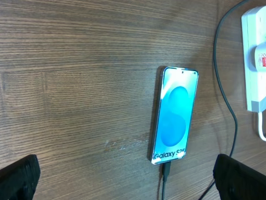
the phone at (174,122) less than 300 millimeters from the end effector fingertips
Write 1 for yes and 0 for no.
1
